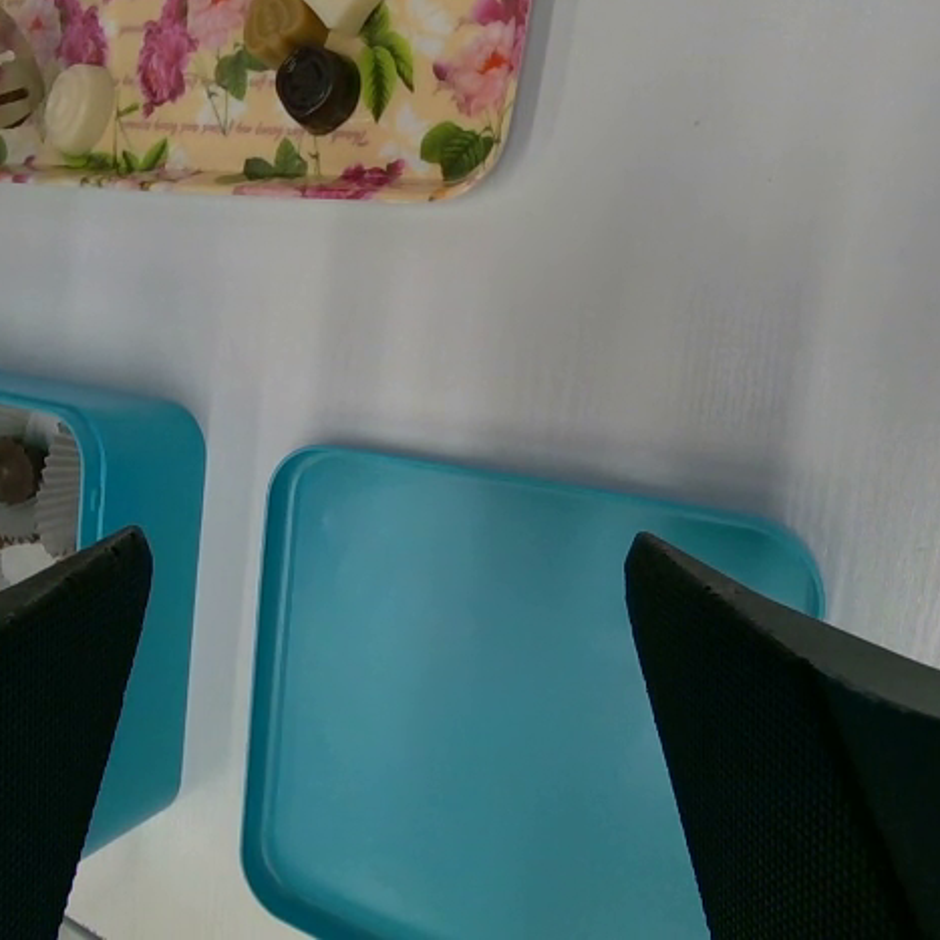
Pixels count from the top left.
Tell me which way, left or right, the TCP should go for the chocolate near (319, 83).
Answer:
left
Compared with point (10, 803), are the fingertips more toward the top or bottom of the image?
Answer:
top
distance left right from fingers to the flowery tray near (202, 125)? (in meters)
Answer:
0.075 meters to the left
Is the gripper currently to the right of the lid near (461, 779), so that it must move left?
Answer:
no
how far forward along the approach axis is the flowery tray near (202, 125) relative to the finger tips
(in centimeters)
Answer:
21.2 centimeters
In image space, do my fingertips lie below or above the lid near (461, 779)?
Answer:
above
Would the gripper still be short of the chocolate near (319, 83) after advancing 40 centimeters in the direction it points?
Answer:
no
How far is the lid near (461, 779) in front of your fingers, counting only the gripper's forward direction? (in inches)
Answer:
0.3 inches
